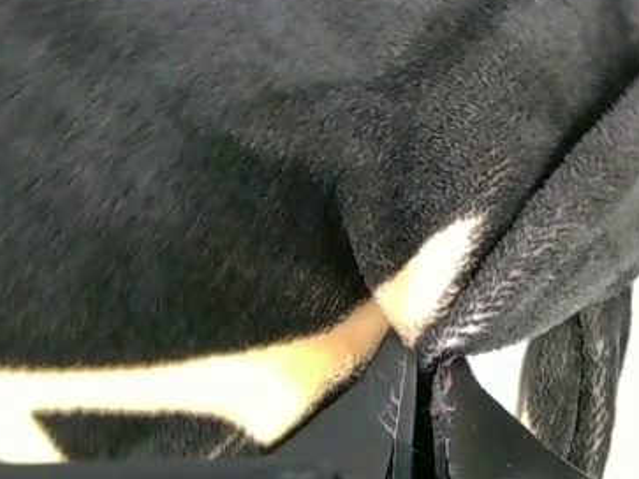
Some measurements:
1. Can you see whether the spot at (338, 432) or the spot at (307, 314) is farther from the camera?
spot at (307, 314)
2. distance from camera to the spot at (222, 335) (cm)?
14.7
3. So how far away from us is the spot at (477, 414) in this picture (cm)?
9.2
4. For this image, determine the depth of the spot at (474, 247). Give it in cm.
12.8
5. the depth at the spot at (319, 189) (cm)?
14.7
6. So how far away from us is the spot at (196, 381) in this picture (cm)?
14.7
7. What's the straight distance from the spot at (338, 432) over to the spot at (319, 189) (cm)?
6.8
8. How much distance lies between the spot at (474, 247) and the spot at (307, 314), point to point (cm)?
3.9
